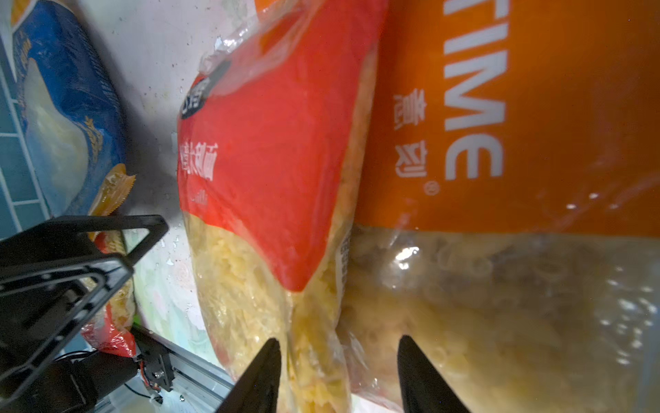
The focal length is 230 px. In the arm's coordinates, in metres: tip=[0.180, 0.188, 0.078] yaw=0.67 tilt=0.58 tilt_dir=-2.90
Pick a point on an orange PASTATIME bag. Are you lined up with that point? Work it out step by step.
Orange PASTATIME bag: pixel (505, 245)
Spot straight below the gripper: (361, 310)
Gap right in the image ≈ 0.055 m
Gap up in the image ≈ 0.042 m
Image right, in the arm's axes = (cos(yaw), sin(yaw)) = (cos(0.67), sin(0.67)) = (0.784, 0.621)
Image up, in the arm's axes = (-sin(yaw), cos(yaw)) = (-0.621, 0.784)
Move = gap right × image right + gap up × image up = 0.055 × (0.784, 0.621) + 0.042 × (-0.621, 0.784) = (0.017, 0.067) m
Goal = tip + move = (0.180, 0.188) + (0.017, 0.067) = (0.197, 0.255) m
Distance to move = √(0.017² + 0.067²) = 0.069 m
Lined up (within 0.02 m)? 0.069 ≥ 0.02, so no
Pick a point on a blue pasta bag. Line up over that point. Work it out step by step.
Blue pasta bag: pixel (72, 119)
Spot straight below the gripper: (361, 310)
Gap right in the image ≈ -0.285 m
Gap up in the image ≈ 0.103 m
Image right, in the arm's axes = (cos(yaw), sin(yaw)) = (cos(0.67), sin(0.67)) = (0.784, 0.621)
Image up, in the arm's axes = (-sin(yaw), cos(yaw)) = (-0.621, 0.784)
Move = gap right × image right + gap up × image up = -0.285 × (0.784, 0.621) + 0.103 × (-0.621, 0.784) = (-0.287, -0.096) m
Goal = tip + move = (0.180, 0.188) + (-0.287, -0.096) = (-0.107, 0.092) m
Distance to move = √((-0.287)² + (-0.096)²) = 0.303 m
Lined up already (within 0.02 m)? 0.303 ≥ 0.02, so no
